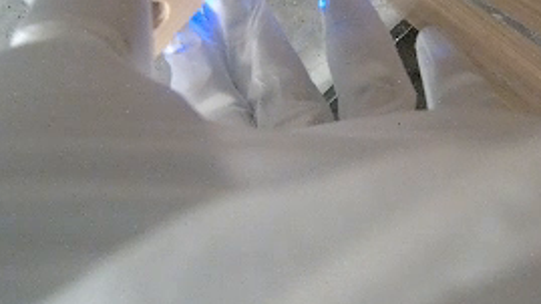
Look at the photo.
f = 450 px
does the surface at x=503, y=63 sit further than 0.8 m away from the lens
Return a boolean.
False
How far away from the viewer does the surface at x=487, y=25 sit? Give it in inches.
Roughly 15.3 in.
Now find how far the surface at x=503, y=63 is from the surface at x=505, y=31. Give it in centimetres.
Roughly 7.9 cm.
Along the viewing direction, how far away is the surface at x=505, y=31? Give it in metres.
Roughly 0.364 m.
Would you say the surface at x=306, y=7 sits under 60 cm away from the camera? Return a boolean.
False
